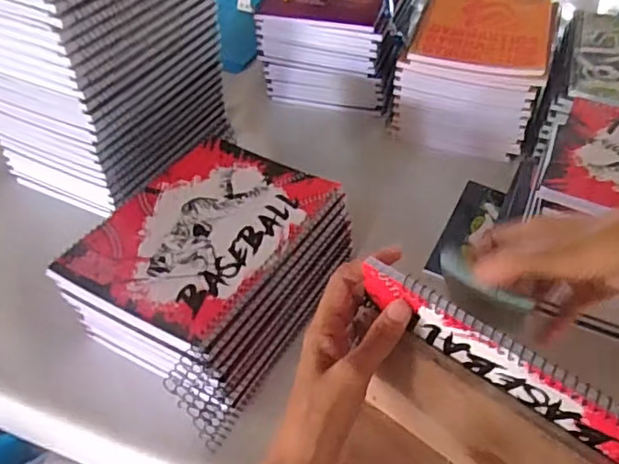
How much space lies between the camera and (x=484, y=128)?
24.89 inches

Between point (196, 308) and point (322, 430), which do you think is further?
point (196, 308)

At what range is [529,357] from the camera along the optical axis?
1.016 ft

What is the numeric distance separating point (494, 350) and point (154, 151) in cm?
43.2

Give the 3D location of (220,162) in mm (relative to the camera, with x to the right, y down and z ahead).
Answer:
(-80, -63, 539)

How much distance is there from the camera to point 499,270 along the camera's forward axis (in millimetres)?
343

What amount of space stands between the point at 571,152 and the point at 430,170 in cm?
20.3

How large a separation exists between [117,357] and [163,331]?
107 millimetres

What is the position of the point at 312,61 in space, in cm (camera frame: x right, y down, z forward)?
(0.5, -20.6, 70.9)

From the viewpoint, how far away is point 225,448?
0.450m

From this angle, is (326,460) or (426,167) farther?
(426,167)

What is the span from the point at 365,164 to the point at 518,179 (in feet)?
0.580

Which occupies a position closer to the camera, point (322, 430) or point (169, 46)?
point (322, 430)

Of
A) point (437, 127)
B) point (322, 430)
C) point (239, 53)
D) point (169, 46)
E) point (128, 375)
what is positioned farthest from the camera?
point (239, 53)

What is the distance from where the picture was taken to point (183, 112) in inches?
25.28

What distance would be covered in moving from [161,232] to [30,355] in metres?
0.161

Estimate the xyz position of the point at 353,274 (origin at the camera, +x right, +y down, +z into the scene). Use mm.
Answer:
(29, 28, 380)

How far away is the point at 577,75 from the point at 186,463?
521mm

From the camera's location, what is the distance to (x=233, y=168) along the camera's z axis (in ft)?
1.749

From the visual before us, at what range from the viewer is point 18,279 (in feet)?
1.886

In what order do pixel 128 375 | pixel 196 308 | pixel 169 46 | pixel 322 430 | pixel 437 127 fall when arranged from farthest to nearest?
pixel 437 127 → pixel 169 46 → pixel 128 375 → pixel 196 308 → pixel 322 430

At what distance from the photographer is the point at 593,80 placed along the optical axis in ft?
1.885

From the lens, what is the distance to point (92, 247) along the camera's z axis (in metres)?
0.471
